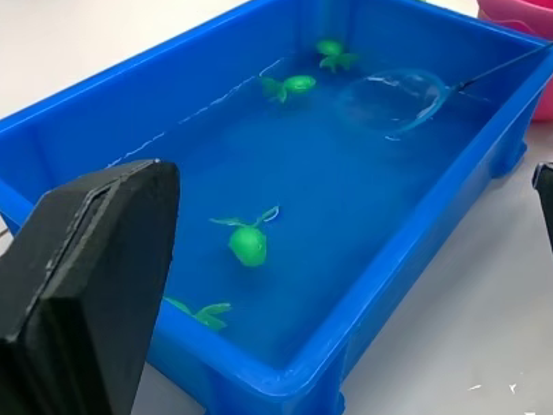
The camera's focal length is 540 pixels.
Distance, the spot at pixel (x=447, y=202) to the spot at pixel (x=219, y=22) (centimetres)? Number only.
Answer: 19.1
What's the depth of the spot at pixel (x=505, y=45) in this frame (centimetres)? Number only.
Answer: 32.0
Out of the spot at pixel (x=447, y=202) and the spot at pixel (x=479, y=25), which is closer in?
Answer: spot at pixel (x=447, y=202)
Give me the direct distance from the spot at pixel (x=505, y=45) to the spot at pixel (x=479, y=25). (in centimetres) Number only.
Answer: 2.1
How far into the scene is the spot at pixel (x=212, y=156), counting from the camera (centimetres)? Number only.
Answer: 31.7
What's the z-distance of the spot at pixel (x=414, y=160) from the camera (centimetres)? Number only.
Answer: 32.2
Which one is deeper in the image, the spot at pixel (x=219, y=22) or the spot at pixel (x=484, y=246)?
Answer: spot at pixel (x=219, y=22)
